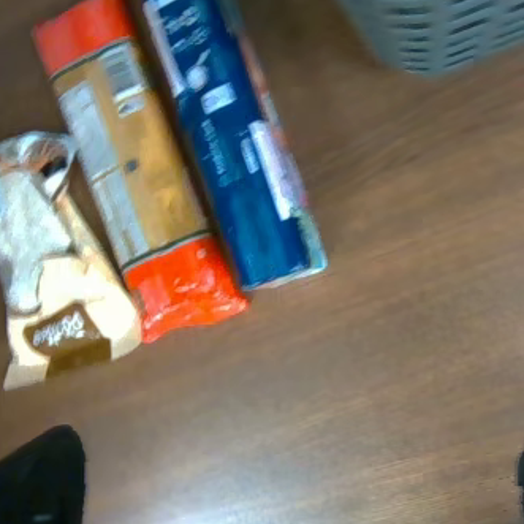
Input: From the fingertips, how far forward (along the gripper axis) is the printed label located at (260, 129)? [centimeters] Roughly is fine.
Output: Approx. 30 centimeters.
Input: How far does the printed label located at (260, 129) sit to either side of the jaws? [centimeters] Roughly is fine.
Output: Left 4 centimeters.
